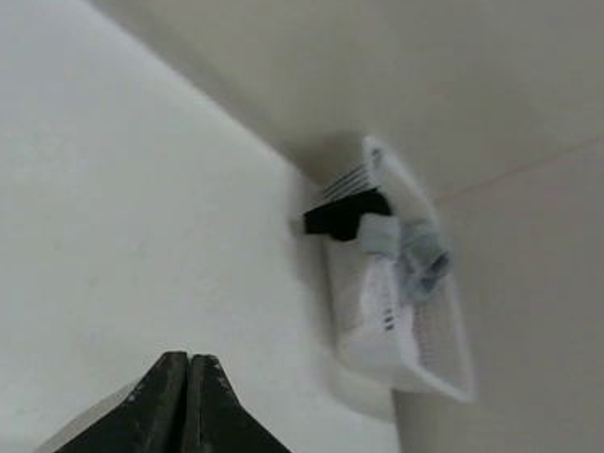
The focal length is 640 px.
**So how far away from us is the spot at pixel 296,223 in this picture? Reply in plain English.**
Measured from the camera, the spot at pixel 296,223 is 86.7 cm away.

**What is the distance between the camera and the spot at pixel 461,288? Reply in plain English.**
The spot at pixel 461,288 has a depth from the camera of 101.8 cm.

**Looking at this photo, what's the depth of the spot at pixel 56,203? Reply in plain English.**
Relative to the camera, the spot at pixel 56,203 sits at a depth of 50.4 cm.

**Is it the case that the spot at pixel 93,99 lies farther from the camera than the spot at pixel 569,140? Reply YES or NO.**
NO

**The spot at pixel 296,223 and the spot at pixel 354,75: distance? Reply in plain English.**
In the real scene, the spot at pixel 296,223 and the spot at pixel 354,75 are separated by 19.9 cm, point to point.

**In this picture, how far from the camera is the spot at pixel 354,75? Reply in plain English.**
The distance between the lens and the spot at pixel 354,75 is 82.9 cm.

